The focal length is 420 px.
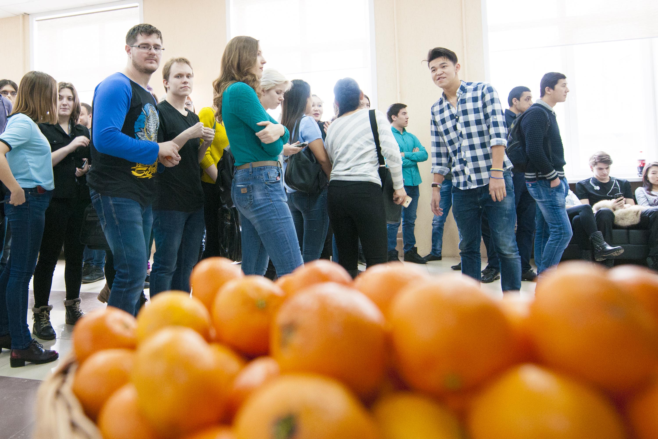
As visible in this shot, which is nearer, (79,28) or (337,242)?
(337,242)

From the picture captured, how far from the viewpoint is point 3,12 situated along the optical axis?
596 centimetres

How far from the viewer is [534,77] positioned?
5195 millimetres

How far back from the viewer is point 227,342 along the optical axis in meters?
0.50

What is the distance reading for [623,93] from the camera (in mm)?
5168

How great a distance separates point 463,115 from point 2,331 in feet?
8.32

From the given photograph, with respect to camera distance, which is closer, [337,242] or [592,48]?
[337,242]

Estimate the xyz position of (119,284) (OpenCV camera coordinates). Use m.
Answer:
(-0.77, 0.24, 1.54)

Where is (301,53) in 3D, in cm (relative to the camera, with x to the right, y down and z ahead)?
(-37, -218, 551)

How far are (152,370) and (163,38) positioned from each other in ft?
20.6

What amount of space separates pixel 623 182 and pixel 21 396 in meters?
5.10

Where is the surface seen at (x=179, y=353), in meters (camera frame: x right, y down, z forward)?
(-0.14, 0.12, 0.39)

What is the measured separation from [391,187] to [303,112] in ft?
2.10

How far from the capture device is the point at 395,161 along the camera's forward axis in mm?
1950

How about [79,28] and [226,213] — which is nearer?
[226,213]

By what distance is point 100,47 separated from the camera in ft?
19.6

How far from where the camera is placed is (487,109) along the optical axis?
6.86 feet

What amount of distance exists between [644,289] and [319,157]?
174cm

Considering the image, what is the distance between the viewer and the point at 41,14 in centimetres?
604

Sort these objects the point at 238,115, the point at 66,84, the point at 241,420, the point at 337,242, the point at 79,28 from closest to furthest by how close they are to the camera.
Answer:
1. the point at 241,420
2. the point at 238,115
3. the point at 337,242
4. the point at 66,84
5. the point at 79,28

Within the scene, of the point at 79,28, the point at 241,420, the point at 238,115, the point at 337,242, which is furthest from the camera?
the point at 79,28

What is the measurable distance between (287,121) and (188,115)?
0.52 metres

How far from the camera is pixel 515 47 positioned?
5066 millimetres
